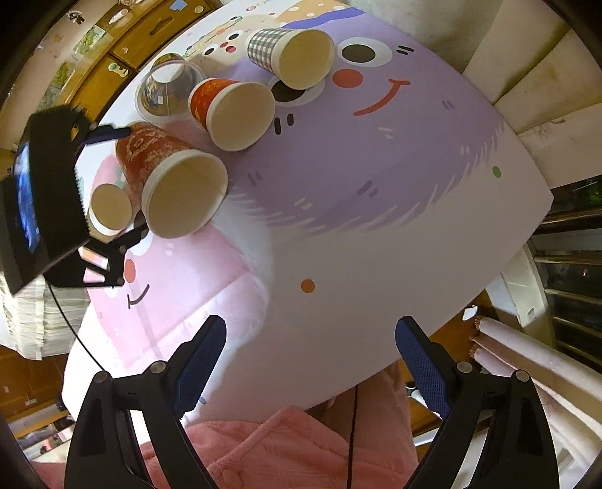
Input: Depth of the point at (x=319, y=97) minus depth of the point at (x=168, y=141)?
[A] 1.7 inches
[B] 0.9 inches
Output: A
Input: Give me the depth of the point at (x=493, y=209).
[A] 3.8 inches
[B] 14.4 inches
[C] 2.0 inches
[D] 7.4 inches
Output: D
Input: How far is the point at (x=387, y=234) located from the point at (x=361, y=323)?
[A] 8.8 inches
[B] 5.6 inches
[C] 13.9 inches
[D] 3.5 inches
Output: D
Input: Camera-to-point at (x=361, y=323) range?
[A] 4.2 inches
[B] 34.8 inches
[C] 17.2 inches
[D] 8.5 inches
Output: D
